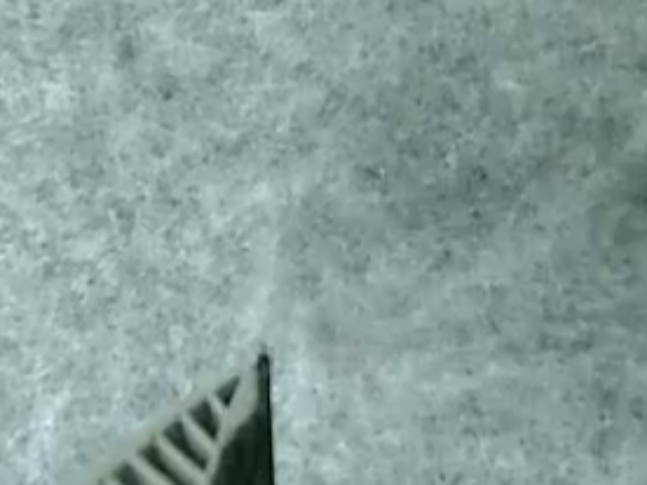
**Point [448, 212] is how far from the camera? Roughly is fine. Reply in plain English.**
The depth is 15 cm.

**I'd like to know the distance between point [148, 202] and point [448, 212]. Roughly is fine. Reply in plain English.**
It's about 5 cm.

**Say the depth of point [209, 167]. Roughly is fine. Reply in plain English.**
Close to 16 cm.

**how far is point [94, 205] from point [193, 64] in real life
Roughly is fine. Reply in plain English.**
Roughly 3 cm in a straight line.

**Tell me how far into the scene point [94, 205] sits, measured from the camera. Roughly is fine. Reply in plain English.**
It's 17 cm away.

